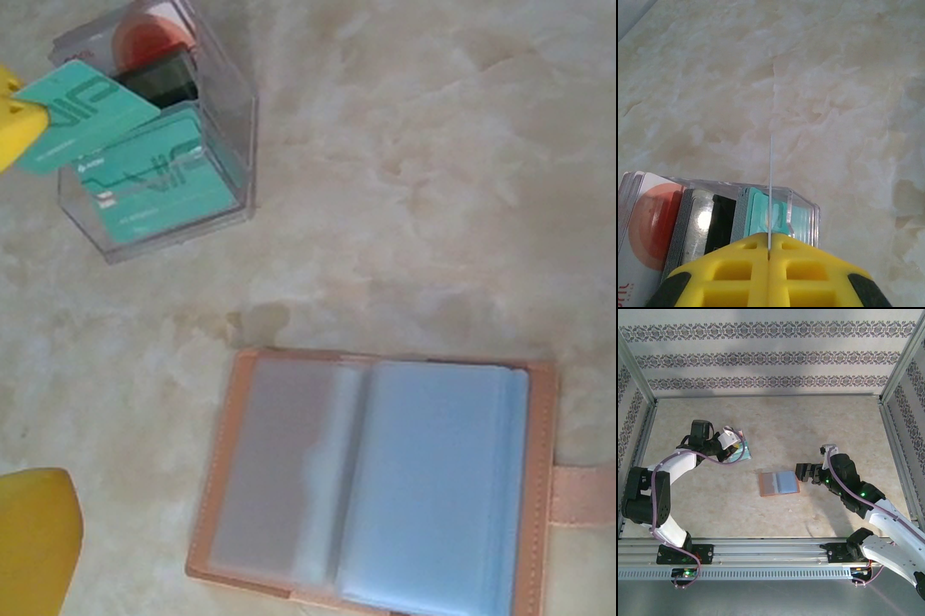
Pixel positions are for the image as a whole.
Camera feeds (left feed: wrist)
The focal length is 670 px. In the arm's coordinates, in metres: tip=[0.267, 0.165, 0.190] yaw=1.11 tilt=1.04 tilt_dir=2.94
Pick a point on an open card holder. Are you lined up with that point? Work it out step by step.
Open card holder: pixel (372, 488)
Spot straight below the gripper: (606, 587)
Error right in the image ≈ -0.088 m
Error up in the image ≈ 0.039 m
Image right, in the arm's axes = (cos(yaw), sin(yaw)) = (cos(1.11), sin(1.11)) = (0.445, 0.896)
Image up, in the arm's axes = (-sin(yaw), cos(yaw)) = (-0.896, 0.445)
Move = error right * image right + error up * image up = -0.088 * (0.445, 0.896) + 0.039 * (-0.896, 0.445) = (-0.074, -0.061) m
New position = tip + move = (0.267, 0.165) + (-0.074, -0.061) = (0.193, 0.104) m
Distance to move = sqrt((-0.074)^2 + (-0.061)^2) = 0.096 m
Lined up (within 0.02 m)? 0.096 >= 0.02, so no
